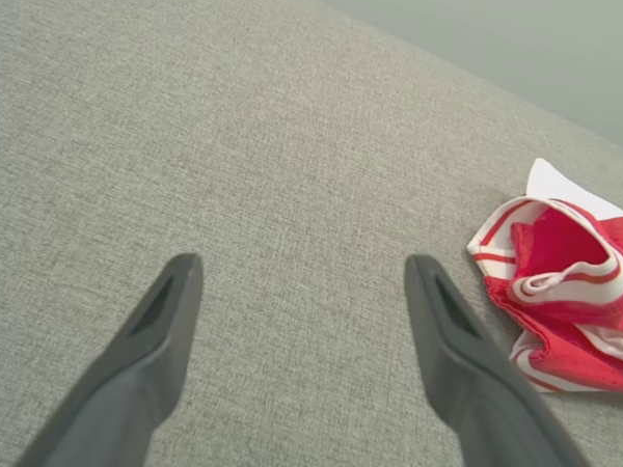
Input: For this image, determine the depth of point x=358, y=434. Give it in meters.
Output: 0.179 meters
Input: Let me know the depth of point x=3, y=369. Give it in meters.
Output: 0.149 meters
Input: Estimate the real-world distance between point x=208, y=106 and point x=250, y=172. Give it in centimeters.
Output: 4.5 centimeters
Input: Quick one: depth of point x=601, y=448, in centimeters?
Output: 21.3 centimeters
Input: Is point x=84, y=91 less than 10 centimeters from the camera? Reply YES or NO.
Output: NO
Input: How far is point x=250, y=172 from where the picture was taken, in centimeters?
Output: 22.6 centimeters
